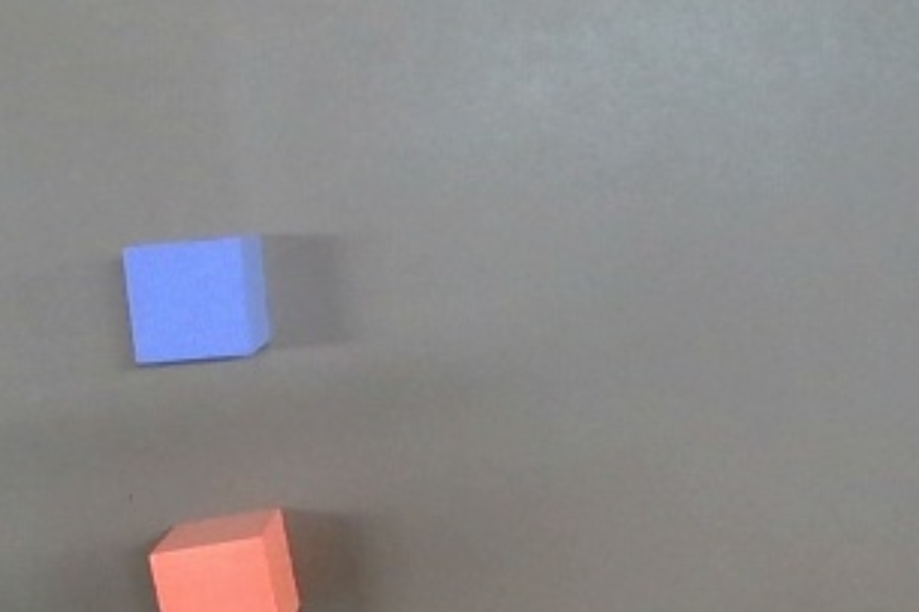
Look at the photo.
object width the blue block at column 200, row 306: 2.6 in.
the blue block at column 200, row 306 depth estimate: 23.4 in.
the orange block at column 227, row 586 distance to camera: 24.3 in.
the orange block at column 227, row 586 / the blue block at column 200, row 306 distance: 5.9 in.
